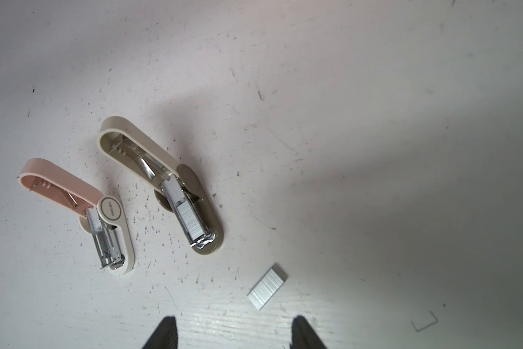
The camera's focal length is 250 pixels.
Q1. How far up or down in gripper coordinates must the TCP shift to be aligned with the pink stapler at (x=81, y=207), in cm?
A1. The TCP, moving up or down in the gripper's own frame to center on the pink stapler at (x=81, y=207), needs to go 2.4 centimeters down.

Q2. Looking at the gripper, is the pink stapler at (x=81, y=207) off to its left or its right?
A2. It's left for the pink stapler at (x=81, y=207).

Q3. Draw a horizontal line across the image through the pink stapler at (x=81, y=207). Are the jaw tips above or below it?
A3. The jaw tips appear below the pink stapler at (x=81, y=207) in the image.

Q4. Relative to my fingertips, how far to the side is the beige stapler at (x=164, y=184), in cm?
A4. For the beige stapler at (x=164, y=184): 5.1 centimeters to the left.

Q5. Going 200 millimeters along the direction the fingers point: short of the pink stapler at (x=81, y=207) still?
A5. no

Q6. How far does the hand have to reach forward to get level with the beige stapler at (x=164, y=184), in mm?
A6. 110 millimeters ahead.

